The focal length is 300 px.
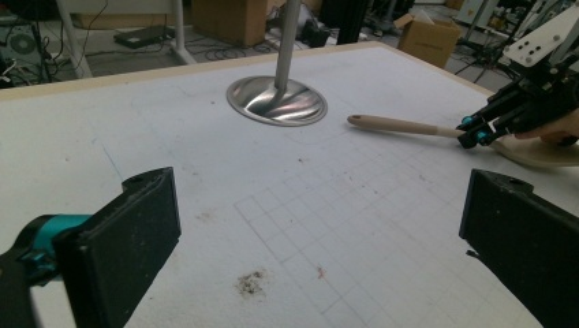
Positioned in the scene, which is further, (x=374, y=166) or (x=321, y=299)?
(x=374, y=166)

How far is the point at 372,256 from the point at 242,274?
111 millimetres

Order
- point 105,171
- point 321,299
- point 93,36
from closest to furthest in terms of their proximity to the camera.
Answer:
point 321,299, point 105,171, point 93,36

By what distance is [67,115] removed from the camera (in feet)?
1.094

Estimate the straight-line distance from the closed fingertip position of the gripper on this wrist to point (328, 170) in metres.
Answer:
0.225

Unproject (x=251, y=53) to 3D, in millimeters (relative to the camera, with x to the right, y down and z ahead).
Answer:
(-288, -840, 2261)

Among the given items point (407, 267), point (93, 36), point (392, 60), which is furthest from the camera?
point (93, 36)

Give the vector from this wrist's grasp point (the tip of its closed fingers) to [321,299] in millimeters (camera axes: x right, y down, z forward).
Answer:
(14, 92, 104)

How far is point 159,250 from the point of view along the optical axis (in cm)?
8.0

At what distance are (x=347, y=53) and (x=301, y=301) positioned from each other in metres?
0.584

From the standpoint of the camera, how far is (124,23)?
211.6 cm

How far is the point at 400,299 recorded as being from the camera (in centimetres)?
22.8

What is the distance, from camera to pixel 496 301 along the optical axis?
24.1 centimetres

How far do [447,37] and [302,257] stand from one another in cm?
281.8

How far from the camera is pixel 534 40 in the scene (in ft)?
1.118

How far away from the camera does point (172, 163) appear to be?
0.988 ft

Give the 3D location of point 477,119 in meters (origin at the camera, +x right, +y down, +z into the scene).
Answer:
(0.258, -0.061, 0.405)

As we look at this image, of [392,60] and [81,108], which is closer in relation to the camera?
[81,108]

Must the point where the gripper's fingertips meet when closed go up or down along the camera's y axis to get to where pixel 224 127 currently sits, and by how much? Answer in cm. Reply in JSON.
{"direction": "up", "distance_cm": 5.2}

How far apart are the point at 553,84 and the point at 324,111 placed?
27.4cm

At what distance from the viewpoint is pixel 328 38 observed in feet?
8.297

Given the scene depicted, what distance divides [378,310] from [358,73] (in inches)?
18.58

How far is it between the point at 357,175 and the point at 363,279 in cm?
12.8

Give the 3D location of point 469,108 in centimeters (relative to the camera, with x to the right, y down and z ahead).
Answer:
(33.1, -10.2, 54.4)

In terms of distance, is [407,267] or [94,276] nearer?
[94,276]

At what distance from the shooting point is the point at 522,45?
350mm

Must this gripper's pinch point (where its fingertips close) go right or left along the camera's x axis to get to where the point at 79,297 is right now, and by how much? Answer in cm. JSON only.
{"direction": "left", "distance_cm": 5.0}
